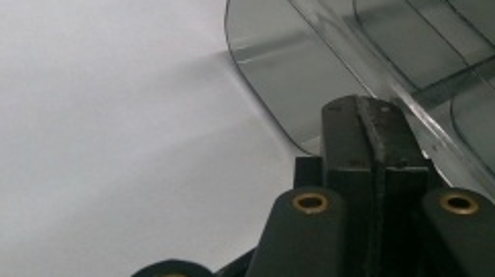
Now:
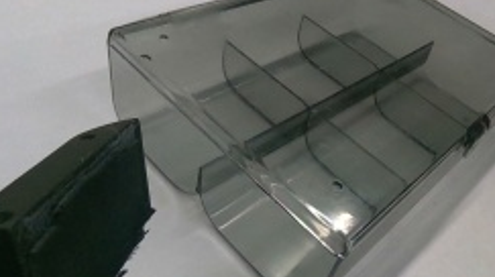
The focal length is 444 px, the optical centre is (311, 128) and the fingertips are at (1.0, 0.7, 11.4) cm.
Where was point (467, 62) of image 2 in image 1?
out of view
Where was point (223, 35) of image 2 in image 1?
out of view
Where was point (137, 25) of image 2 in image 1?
out of view
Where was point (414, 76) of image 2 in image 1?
out of view
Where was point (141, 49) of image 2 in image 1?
out of view
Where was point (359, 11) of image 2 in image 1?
out of view
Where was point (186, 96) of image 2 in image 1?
[338, 29]
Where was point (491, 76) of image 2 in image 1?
out of view
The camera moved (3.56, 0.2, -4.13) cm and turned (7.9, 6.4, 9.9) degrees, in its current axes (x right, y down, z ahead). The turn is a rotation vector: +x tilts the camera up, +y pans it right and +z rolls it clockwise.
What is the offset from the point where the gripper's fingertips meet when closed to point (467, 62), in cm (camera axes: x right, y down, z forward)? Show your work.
In image 1: out of view, so can't triangulate
Depth by eye ≈ 26.7 cm
Right of the camera = (x - centre x) · depth / focal length = (467 - 311) · 26.7 / 444 = 9.4 cm
Down from the camera = (y - centre y) · depth / focal length = (62 - 128) · 26.7 / 444 = -4.0 cm
Offset = (right, down, depth) - fingertips = (9.4, -4.0, 26.7) - (1.0, 0.7, 11.4) = (8.4, -4.7, 15.3) cm
Would the fingertips close on that exact spot? no
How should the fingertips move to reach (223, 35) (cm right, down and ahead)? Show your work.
In image 1: out of view, so can't triangulate
Depth by eye ≈ 21.7 cm
Right of the camera = (x - centre x) · depth / focal length = (223 - 311) · 21.7 / 444 = -4.3 cm
Down from the camera = (y - centre y) · depth / focal length = (35 - 128) · 21.7 / 444 = -4.5 cm
Offset = (right, down, depth) - fingertips = (-4.3, -4.5, 21.7) - (1.0, 0.7, 11.4) = (-5.3, -5.2, 10.3) cm
Would the fingertips close on that exact spot? no
